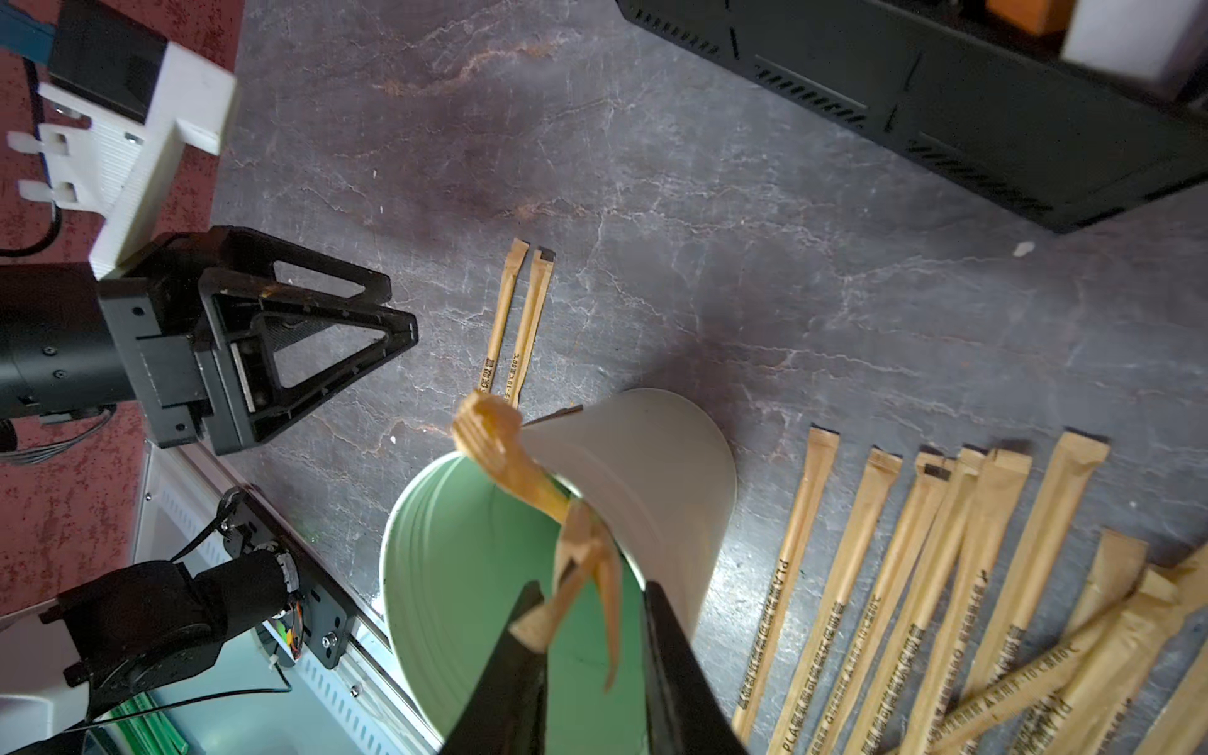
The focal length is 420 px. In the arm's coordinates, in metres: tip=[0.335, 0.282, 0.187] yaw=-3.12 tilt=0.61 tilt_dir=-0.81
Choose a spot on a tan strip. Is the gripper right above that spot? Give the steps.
Tan strip: pixel (824, 441)
Going straight down, the gripper lands at: (641, 559)
Error right in the image: about 0.052 m
Error up in the image: about 0.013 m
Image right, in the arm's axes = (cos(yaw), sin(yaw)) = (cos(-3.12), sin(-3.12)) = (-1.000, -0.022)
Image up, in the arm's axes = (-sin(yaw), cos(yaw)) = (0.022, -1.000)
Move = error right * image right + error up * image up = 0.052 * (-1.000, -0.022) + 0.013 * (0.022, -1.000) = (-0.052, -0.014) m
New position = tip + move = (0.335, 0.282) + (-0.052, -0.014) = (0.283, 0.268) m
Distance to move = sqrt((-0.052)^2 + (-0.014)^2) = 0.054 m
Lined up (within 0.02 m)? 0.054 >= 0.02, so no
